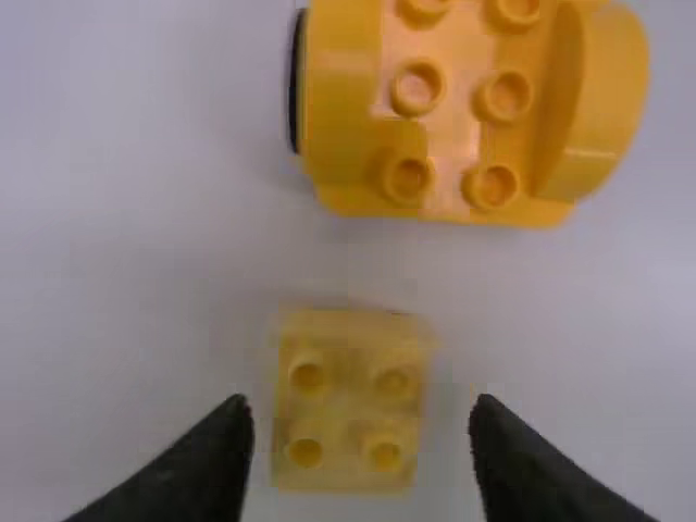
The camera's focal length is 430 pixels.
far object the surface at (569, 482) vs the surface at (340, 375):
the surface at (340, 375)
est. distance the surface at (29, 276) to the surface at (365, 356):
83 millimetres
deeper object, the surface at (522, 153) vs the surface at (614, 497):
the surface at (522, 153)
the surface at (548, 70) camera range:
73 millimetres
